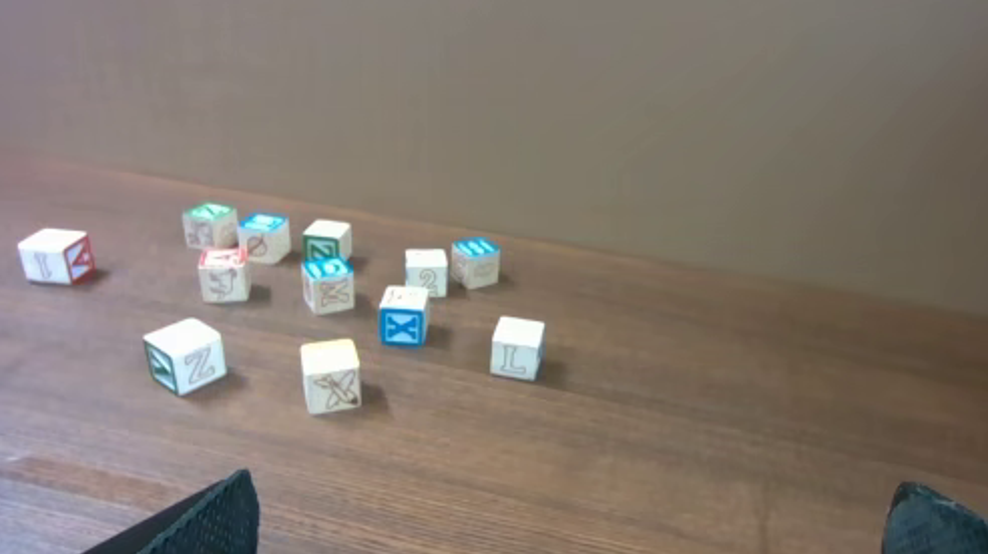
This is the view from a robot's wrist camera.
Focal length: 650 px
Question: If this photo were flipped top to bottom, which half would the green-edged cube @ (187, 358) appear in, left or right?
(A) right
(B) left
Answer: B

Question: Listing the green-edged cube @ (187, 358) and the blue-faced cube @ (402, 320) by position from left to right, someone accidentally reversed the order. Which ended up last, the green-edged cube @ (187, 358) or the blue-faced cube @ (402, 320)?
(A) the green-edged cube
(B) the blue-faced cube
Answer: A

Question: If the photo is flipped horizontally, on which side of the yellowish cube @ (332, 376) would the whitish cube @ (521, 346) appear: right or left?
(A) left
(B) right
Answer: A

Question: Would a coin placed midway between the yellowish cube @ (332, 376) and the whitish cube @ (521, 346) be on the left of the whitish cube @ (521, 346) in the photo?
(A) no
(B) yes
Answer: B

